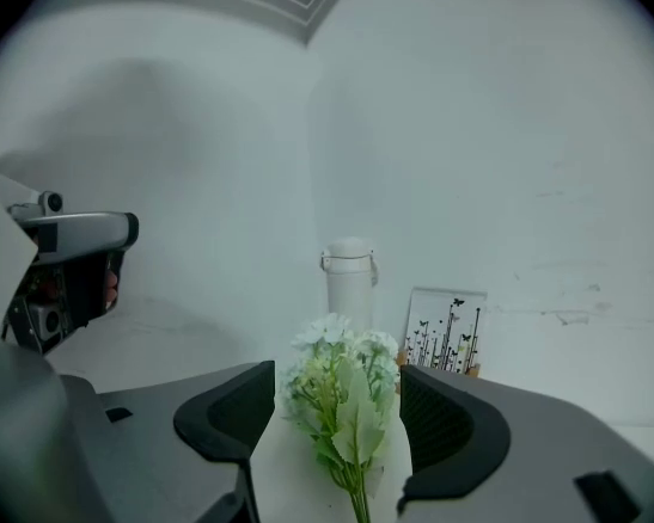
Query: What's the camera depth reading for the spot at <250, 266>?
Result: 28.8 centimeters.
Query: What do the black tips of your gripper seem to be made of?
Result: They look like they are made of rubber or a flexible plastic.
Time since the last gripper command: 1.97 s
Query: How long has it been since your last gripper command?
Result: 1.97 s
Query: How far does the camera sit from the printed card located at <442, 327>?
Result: 17.5 centimeters.
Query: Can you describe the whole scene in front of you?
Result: My two gripper fingers, grey with black tips, are around a bunch of pale flowers with green leaves and stems. Behind it, against plain white surroundings, are a white lidded container and a panel printed with dark plant-like shapes. Part of another grey and black mechanical device is visible off to the left.
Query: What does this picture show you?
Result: It shows a gripper around a bunch of pale flowers, with a white container and a decorated panel in the background.
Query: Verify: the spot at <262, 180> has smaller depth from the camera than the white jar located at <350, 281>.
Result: No.
